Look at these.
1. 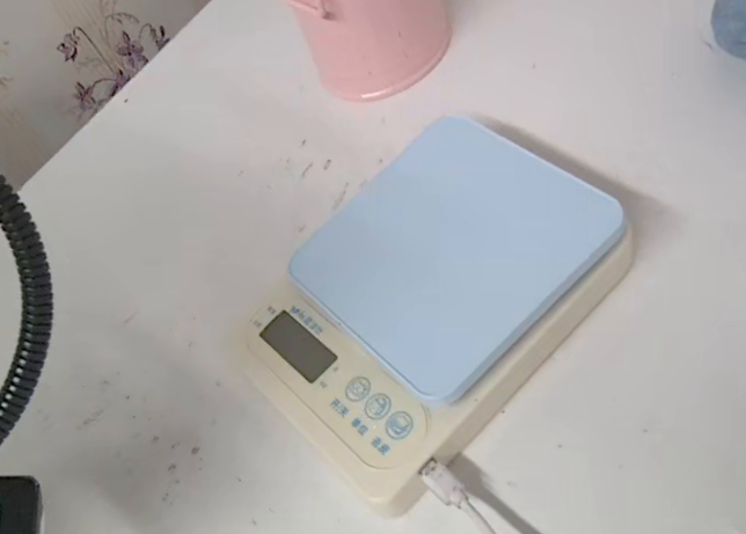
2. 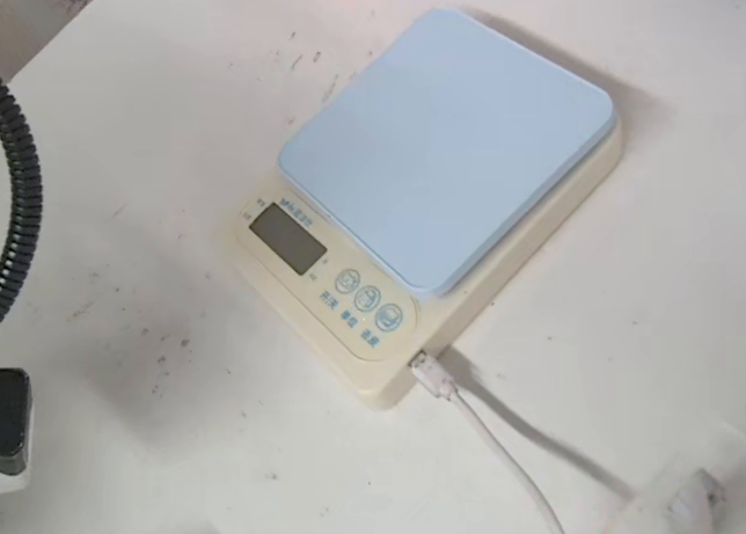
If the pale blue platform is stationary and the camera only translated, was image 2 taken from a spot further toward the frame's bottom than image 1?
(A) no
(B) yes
(B) yes

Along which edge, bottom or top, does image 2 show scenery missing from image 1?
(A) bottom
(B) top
(A) bottom

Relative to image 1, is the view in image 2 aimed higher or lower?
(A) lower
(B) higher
(A) lower

